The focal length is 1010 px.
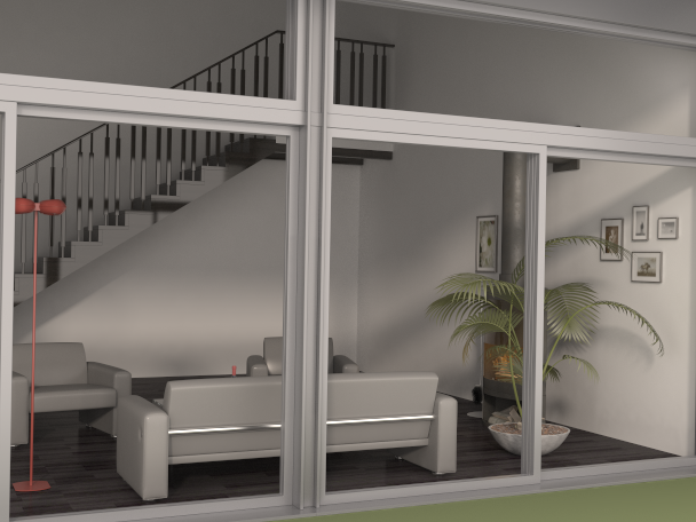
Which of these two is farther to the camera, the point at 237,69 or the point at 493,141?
the point at 237,69

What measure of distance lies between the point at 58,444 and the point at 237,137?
568 centimetres

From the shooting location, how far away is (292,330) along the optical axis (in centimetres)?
593

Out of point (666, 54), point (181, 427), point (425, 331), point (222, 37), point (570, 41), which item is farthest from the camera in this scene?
point (222, 37)

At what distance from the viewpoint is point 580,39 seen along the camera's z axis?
29.1ft

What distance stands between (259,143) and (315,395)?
630 centimetres

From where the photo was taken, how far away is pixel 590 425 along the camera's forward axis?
8.65m

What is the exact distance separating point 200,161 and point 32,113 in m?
7.17

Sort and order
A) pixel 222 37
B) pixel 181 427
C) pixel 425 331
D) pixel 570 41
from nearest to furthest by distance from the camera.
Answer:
pixel 181 427 → pixel 570 41 → pixel 425 331 → pixel 222 37

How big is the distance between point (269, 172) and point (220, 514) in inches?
299

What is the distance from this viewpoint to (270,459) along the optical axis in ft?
24.2

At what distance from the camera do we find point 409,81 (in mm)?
12041

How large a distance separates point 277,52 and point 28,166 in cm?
435

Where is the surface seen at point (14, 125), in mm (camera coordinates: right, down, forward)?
(-1680, -686, 5262)

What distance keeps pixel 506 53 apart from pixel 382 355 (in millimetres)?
4293

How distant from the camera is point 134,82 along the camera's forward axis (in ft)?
43.3

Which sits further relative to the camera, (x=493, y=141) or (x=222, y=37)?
(x=222, y=37)

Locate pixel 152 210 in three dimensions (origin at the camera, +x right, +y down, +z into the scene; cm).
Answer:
(-213, -56, 1130)

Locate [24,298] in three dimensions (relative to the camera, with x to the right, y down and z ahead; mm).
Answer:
(-3349, 387, 10815)

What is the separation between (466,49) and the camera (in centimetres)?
1077

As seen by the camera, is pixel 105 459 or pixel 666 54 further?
pixel 666 54

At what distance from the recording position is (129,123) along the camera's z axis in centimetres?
556

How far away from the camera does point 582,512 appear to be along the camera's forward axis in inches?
231
